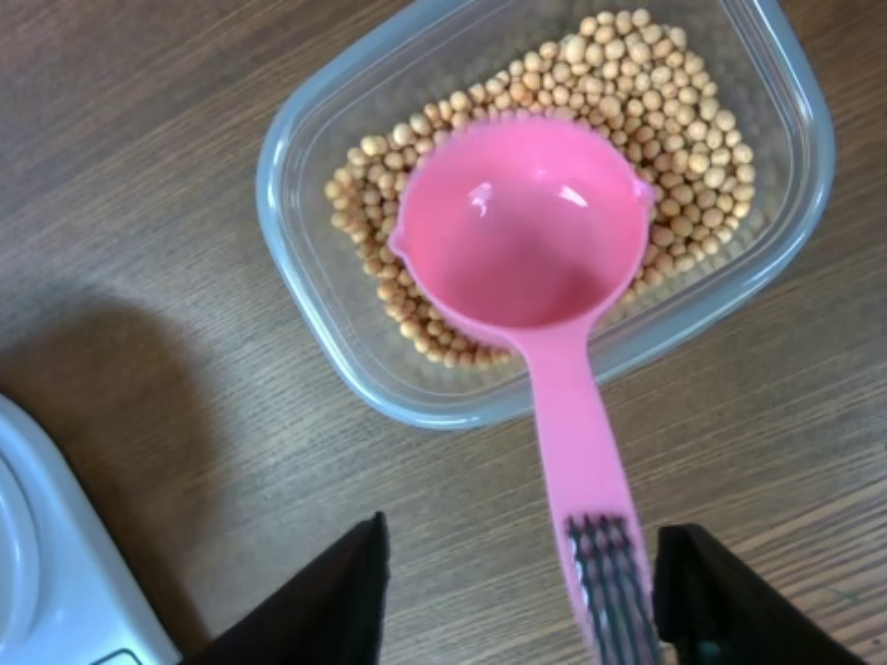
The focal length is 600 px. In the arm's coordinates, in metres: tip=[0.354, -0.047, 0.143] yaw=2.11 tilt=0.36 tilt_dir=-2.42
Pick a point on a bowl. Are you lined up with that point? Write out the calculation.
Bowl: pixel (437, 48)
Going straight down, the gripper lands at: (559, 388)
Error right in the picture ≈ -0.035 m
Error up in the picture ≈ 0.112 m
Picture right, in the arm's axes = (cos(yaw), sin(yaw)) = (cos(2.11), sin(2.11)) = (-0.513, 0.858)
Picture up, in the arm's axes = (-sin(yaw), cos(yaw)) = (-0.858, -0.513)
Move = error right × picture right + error up × picture up = -0.035 × (-0.513, 0.858) + 0.112 × (-0.858, -0.513) = (-0.078, -0.087) m
Target = tip + move = (0.354, -0.047) + (-0.078, -0.087) = (0.276, -0.134) m
Distance to move = √((-0.078)² + (-0.087)²) = 0.117 m
Lined up (within 0.02 m)? 0.117 ≥ 0.02, so no
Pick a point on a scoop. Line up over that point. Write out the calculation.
Scoop: pixel (520, 241)
Going straight down, the gripper lands at: (559, 388)
Error right in the picture ≈ -0.011 m
Error up in the picture ≈ 0.056 m
Picture right, in the arm's axes = (cos(yaw), sin(yaw)) = (cos(2.11), sin(2.11)) = (-0.513, 0.858)
Picture up, in the arm's axes = (-sin(yaw), cos(yaw)) = (-0.858, -0.513)
Move = error right × picture right + error up × picture up = -0.011 × (-0.513, 0.858) + 0.056 × (-0.858, -0.513) = (-0.042, -0.038) m
Target = tip + move = (0.354, -0.047) + (-0.042, -0.038) = (0.312, -0.085) m
Distance to move = √((-0.042)² + (-0.038)²) = 0.057 m
Lined up before moving (within 0.02 m)? 0.057 ≥ 0.02, so no
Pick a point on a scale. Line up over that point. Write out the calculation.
Scale: pixel (47, 606)
Going straight down, the gripper lands at: (559, 388)
Error right in the picture ≈ -0.216 m
Error up in the picture ≈ -0.097 m
Picture right, in the arm's axes = (cos(yaw), sin(yaw)) = (cos(2.11), sin(2.11)) = (-0.513, 0.858)
Picture up, in the arm's axes = (-sin(yaw), cos(yaw)) = (-0.858, -0.513)
Move = error right × picture right + error up × picture up = -0.216 × (-0.513, 0.858) + (-0.097) × (-0.858, -0.513) = (0.194, -0.136) m
Target = tip + move = (0.354, -0.047) + (0.194, -0.136) = (0.548, -0.183) m
Distance to move = √(0.194² + (-0.136)²) = 0.237 m
Lined up before moving (within 0.02 m)? 0.237 ≥ 0.02, so no
